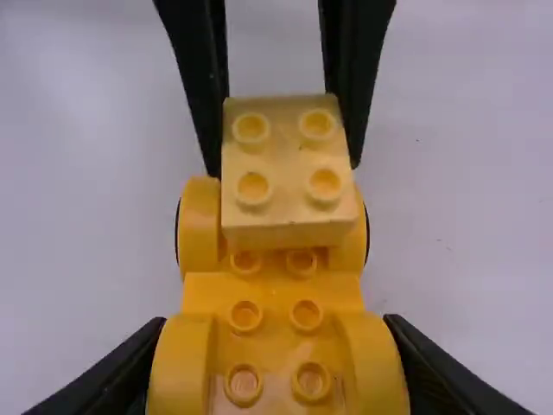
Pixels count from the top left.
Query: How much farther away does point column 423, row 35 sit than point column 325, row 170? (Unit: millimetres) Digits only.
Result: 160
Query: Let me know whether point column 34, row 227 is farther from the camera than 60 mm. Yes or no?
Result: yes
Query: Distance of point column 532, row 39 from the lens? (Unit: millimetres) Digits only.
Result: 250
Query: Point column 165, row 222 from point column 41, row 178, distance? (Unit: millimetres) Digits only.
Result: 60
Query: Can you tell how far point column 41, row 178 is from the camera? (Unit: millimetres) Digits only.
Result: 142
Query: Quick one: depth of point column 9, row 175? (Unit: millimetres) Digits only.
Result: 142
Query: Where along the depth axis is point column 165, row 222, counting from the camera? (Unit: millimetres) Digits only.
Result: 132
